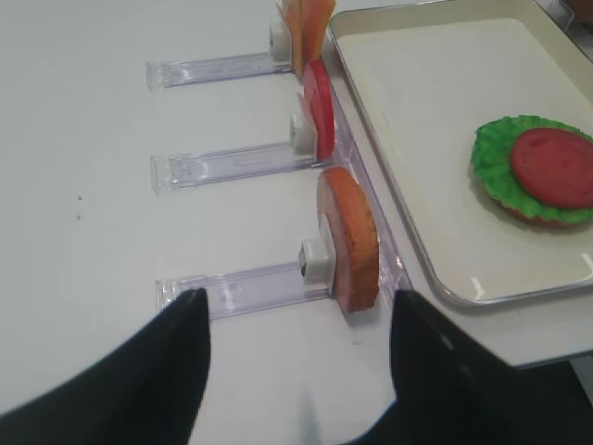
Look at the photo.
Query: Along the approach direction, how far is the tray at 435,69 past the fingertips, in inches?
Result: 15.8
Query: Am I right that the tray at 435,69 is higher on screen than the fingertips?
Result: yes
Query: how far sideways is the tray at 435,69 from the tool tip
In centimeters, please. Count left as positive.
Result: -15.1
